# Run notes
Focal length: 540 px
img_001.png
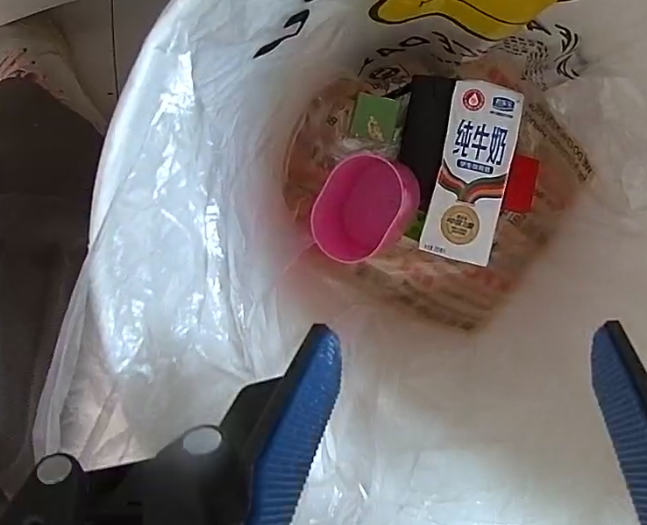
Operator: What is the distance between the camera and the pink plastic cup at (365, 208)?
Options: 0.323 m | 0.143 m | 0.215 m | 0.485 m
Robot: 0.323 m
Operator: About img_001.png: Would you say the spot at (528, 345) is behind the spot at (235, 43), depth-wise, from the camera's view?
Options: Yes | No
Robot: Yes
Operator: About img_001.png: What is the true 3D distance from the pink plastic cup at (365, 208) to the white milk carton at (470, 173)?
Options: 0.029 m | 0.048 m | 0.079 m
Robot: 0.079 m
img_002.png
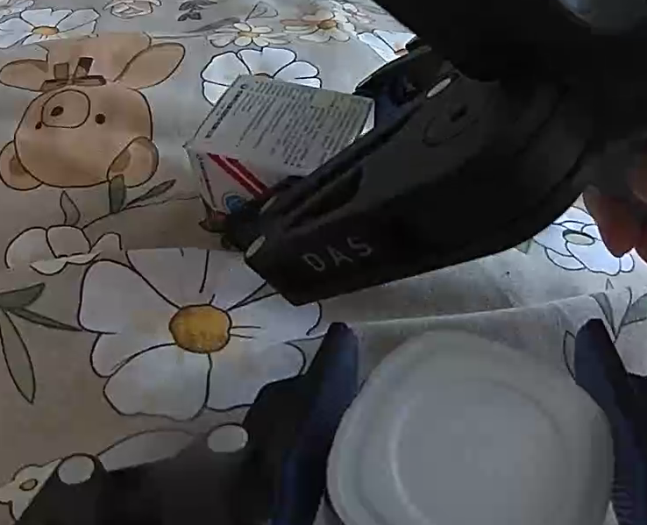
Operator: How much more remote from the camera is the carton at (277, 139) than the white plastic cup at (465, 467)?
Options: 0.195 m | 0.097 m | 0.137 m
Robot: 0.097 m
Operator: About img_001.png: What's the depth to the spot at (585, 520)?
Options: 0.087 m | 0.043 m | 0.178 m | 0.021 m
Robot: 0.178 m
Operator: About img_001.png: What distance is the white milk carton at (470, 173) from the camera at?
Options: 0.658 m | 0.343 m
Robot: 0.343 m
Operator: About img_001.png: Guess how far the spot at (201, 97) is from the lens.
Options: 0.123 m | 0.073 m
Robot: 0.123 m
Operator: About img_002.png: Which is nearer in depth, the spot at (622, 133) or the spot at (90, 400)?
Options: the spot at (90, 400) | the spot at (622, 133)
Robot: the spot at (622, 133)
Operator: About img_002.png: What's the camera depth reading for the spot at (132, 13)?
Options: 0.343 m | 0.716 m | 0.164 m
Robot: 0.343 m
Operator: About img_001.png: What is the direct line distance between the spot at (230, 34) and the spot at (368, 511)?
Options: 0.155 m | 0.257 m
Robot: 0.155 m
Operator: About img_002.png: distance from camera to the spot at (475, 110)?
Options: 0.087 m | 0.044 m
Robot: 0.087 m
